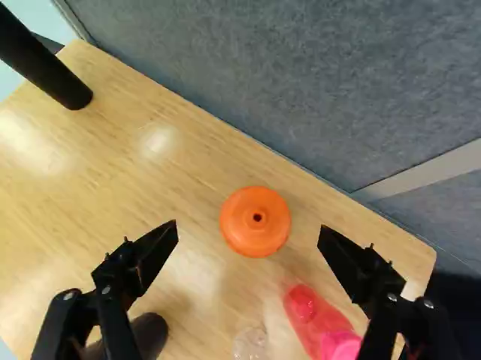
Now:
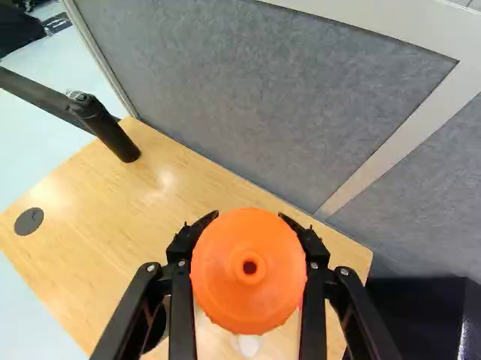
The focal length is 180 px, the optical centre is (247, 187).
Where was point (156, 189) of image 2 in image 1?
[118, 151]
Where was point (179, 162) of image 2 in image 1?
[151, 109]
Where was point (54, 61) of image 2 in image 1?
out of view
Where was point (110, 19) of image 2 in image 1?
out of view
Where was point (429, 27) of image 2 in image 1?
out of view
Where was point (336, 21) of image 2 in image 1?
out of view
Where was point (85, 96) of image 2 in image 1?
out of view
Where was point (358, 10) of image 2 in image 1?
out of view
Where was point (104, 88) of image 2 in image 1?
hidden
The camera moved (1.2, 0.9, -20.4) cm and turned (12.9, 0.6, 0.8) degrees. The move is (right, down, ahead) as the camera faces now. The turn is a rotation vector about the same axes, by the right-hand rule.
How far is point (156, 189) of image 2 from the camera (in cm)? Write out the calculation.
In image 1: (118, 151)
Lens distortion: small
Corrected for the turn = (118, 151) rotated by (-12.9, -0.6, -0.8) degrees = (117, 194)
Disparity in x = 117 - 156 = -39 px
Pixels from centre = 117 - 247 = -130 px
Depth = (focal length * move right - pixels from centre * move ahead) / disparity = (180 * 1.2 - (-130) * (-20.4)) / (-39) = (216 - 2652) / (-39) = -2436 / (-39) = 62.5 cm
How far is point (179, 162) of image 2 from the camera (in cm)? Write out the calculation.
In image 1: (151, 109)
Lens distortion: small
Corrected for the turn = (151, 109) rotated by (-12.9, -0.6, -0.8) degrees = (154, 155)
Disparity in x = 154 - 179 = -25 px
Pixels from centre = 154 - 247 = -93 px
Depth = (focal length * move right - pixels from centre * move ahead) / disparity = (180 * 1.2 - (-93) * (-20.4)) / (-25) = (216 - 1897.2) / (-25) = -1681.2 / (-25) = 67.2 cm
